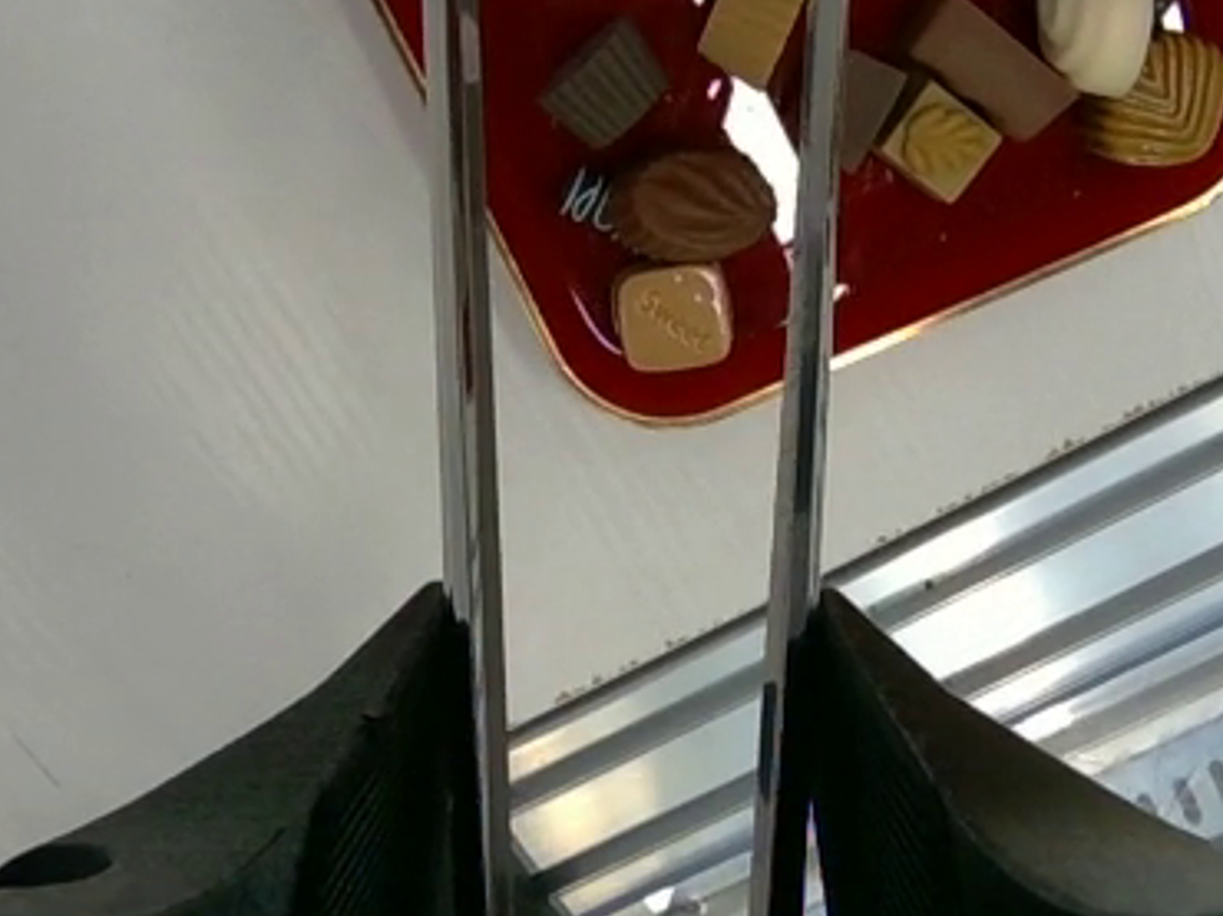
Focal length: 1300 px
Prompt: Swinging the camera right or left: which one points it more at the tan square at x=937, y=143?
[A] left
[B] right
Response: B

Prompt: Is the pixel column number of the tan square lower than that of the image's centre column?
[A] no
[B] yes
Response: A

